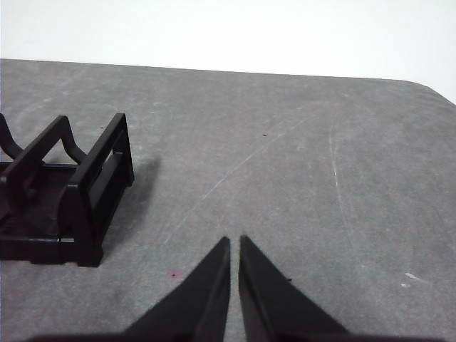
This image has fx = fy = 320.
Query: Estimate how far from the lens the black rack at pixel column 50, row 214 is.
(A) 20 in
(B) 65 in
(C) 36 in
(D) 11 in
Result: (D) 11 in
